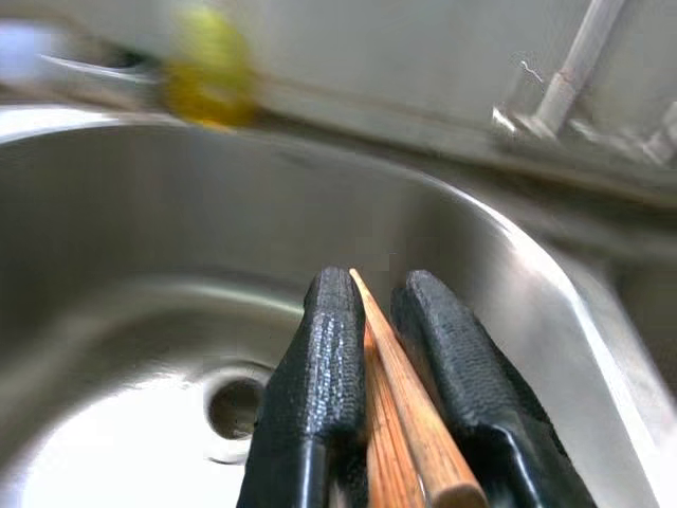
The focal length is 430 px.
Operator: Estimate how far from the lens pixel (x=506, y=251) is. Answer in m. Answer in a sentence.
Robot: Judging by eye, pixel (x=506, y=251) is 0.329 m from the camera.
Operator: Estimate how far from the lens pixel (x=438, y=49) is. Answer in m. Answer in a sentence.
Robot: Judging by eye, pixel (x=438, y=49) is 0.374 m from the camera.
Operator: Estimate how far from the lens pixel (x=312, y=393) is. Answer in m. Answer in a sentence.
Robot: Judging by eye, pixel (x=312, y=393) is 0.060 m from the camera.
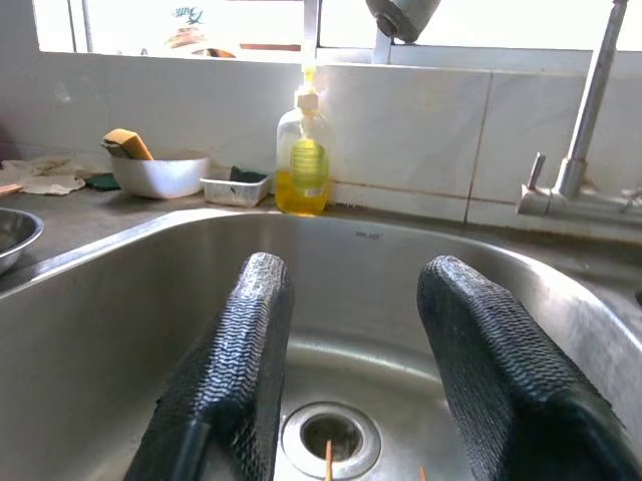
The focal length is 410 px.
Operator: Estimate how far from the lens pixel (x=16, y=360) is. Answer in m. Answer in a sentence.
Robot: Judging by eye, pixel (x=16, y=360) is 0.280 m from the camera.
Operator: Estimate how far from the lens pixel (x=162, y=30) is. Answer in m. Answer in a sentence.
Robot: Judging by eye, pixel (x=162, y=30) is 0.793 m from the camera.
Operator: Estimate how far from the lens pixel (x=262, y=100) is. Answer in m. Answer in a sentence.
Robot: Judging by eye, pixel (x=262, y=100) is 0.544 m from the camera.
